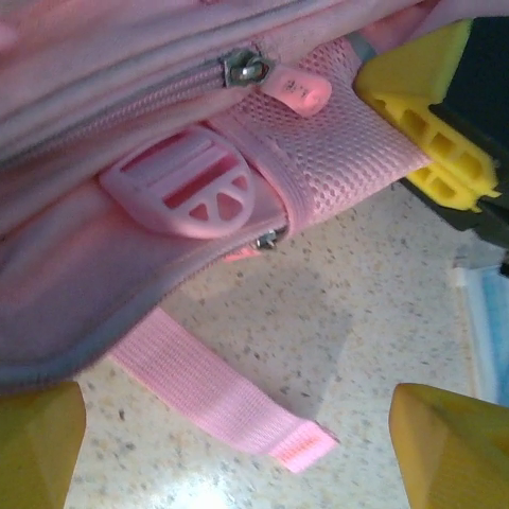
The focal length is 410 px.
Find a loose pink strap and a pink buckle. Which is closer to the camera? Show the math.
Loose pink strap: at (221, 392), depth ≈ 16.2 cm
Pink buckle: at (181, 191), depth ≈ 10.2 cm
Compare the depths: 10.2 < 16.2
Answer: pink buckle
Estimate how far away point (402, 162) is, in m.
0.14
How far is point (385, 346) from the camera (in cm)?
21.4
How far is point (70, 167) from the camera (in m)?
0.10
